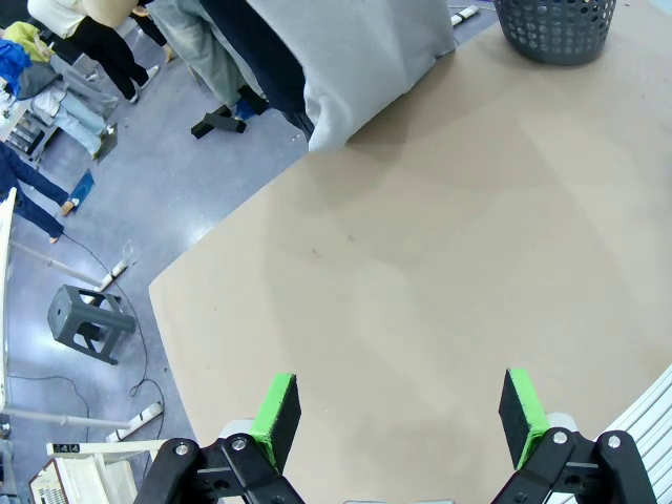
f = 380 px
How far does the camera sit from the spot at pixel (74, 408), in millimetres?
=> 1920 millimetres
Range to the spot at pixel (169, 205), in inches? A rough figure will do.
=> 83 inches
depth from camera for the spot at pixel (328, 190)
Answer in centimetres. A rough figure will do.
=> 58 centimetres
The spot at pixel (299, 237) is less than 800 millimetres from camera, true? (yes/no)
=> Yes
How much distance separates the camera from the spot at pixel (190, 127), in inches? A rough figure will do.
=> 91 inches
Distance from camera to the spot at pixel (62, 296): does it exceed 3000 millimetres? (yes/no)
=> No
